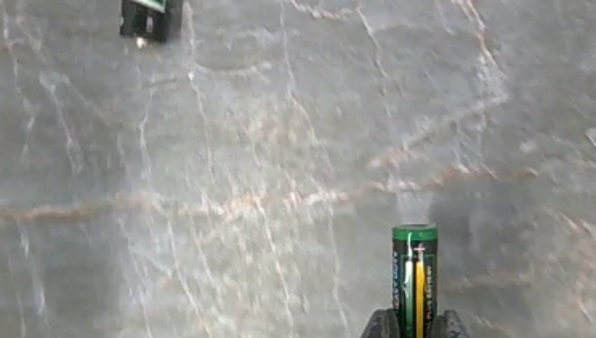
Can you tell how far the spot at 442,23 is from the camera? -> 15.9cm
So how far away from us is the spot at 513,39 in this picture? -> 15.5cm
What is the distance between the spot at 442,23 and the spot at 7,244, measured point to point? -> 12.2cm
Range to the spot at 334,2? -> 16.5cm
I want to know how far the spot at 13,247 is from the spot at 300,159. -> 7.8cm
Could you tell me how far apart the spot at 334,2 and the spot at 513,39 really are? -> 4.2cm
